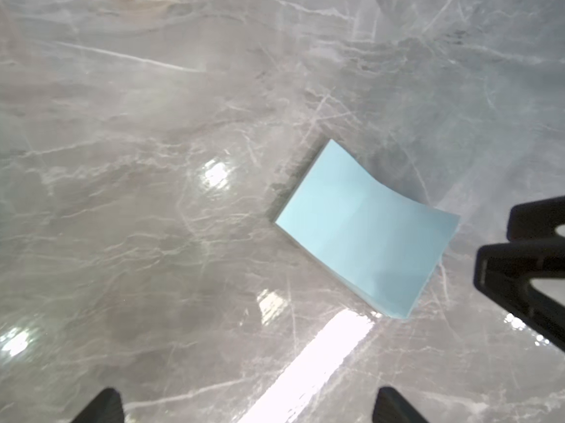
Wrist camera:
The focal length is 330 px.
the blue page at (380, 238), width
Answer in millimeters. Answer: 53 millimeters
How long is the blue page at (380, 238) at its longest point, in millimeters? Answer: 81 millimeters
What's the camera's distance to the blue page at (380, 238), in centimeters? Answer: 17.2 centimeters
